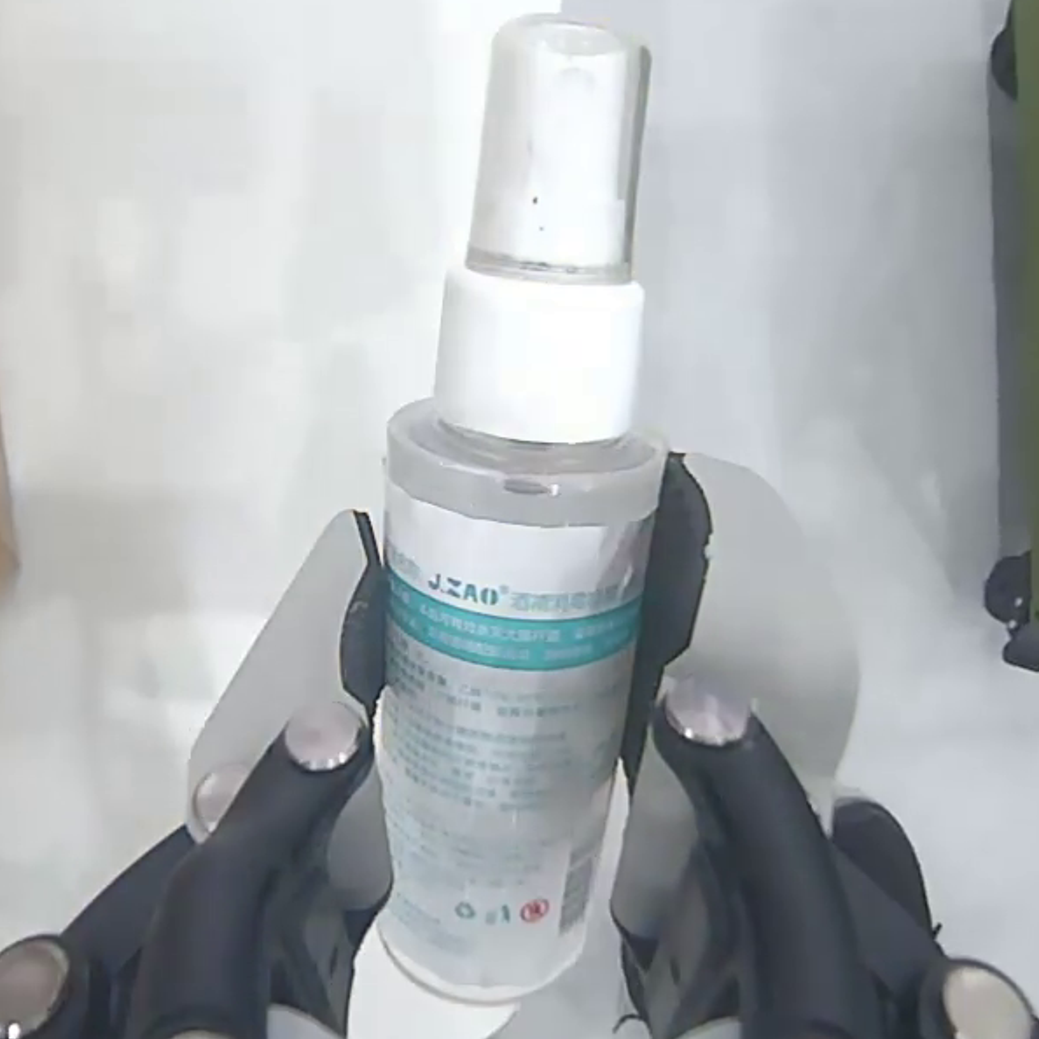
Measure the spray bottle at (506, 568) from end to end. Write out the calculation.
True span: about 13.4 cm
Endpoints: (440, 991), (592, 27)
Span in pixels = sqrt((592 - 440)^2 + (991 - 27)^2) = 976 px
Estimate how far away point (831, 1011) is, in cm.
6.3
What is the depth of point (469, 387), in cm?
10.4
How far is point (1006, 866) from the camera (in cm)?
92.1
